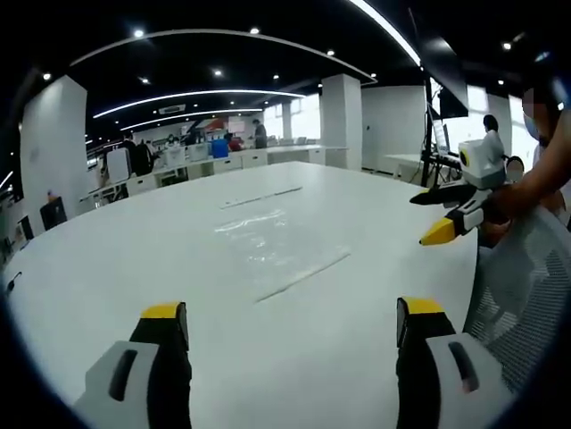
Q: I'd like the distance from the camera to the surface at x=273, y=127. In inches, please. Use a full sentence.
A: The camera sees the surface at x=273, y=127 at a depth of 232.0 inches.
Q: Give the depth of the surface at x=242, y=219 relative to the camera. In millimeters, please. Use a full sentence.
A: The depth of the surface at x=242, y=219 is 451 millimeters.
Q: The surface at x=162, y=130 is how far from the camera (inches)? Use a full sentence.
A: From the lens, the surface at x=162, y=130 is about 161.7 inches away.
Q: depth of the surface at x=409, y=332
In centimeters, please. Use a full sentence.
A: The camera sees the surface at x=409, y=332 at a depth of 6.3 centimeters.
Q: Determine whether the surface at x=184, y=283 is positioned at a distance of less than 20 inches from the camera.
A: yes
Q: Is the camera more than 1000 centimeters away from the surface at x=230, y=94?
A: no
